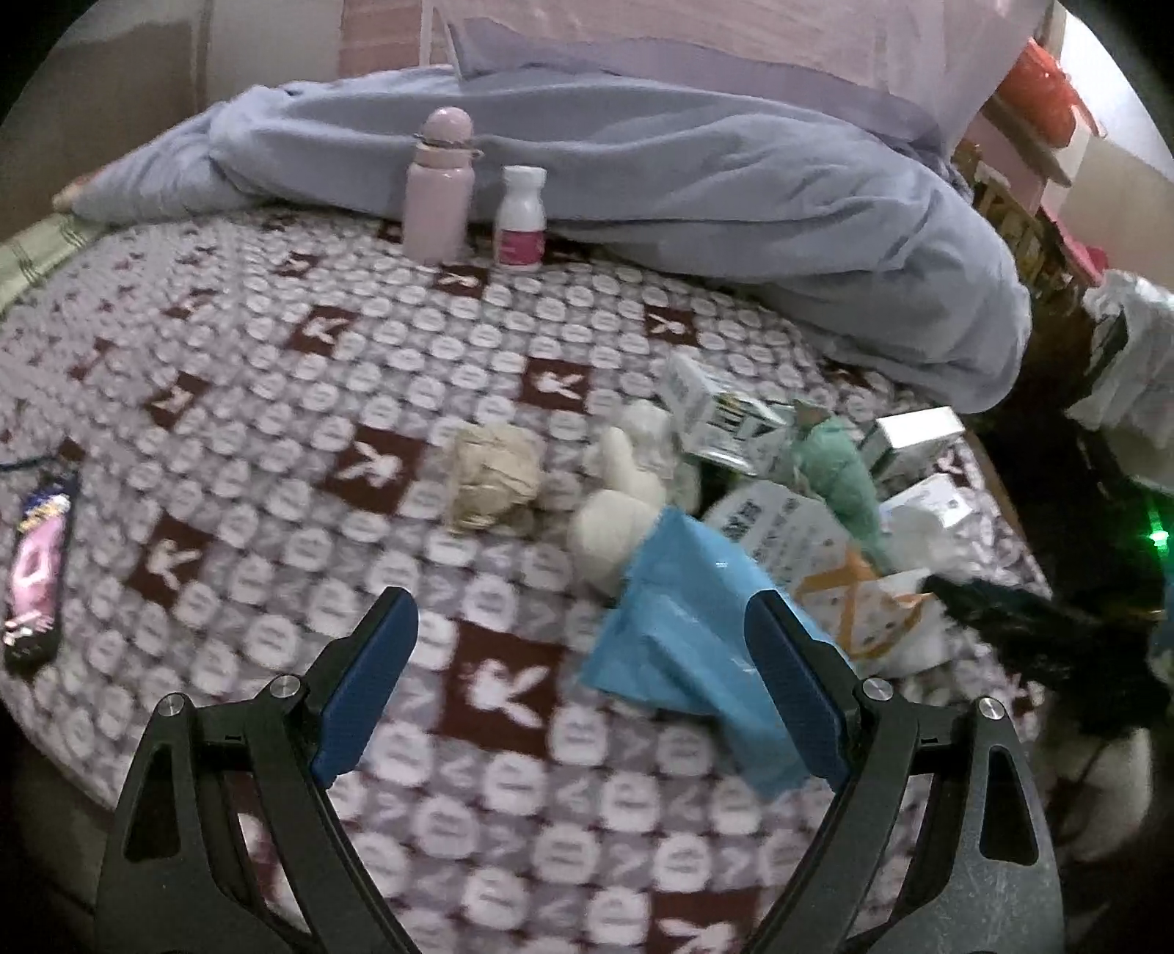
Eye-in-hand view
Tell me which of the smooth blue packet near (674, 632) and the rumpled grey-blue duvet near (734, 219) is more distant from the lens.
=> The rumpled grey-blue duvet, I'd say.
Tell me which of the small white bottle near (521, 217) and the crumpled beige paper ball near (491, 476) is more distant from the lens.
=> The small white bottle, I'd say.
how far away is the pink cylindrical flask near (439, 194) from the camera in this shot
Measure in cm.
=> Roughly 35.1 centimetres from the viewpoint.
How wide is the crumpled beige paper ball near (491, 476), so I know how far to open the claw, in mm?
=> 50 millimetres, roughly.
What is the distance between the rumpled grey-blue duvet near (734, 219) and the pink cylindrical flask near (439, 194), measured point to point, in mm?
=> 277 millimetres or so.
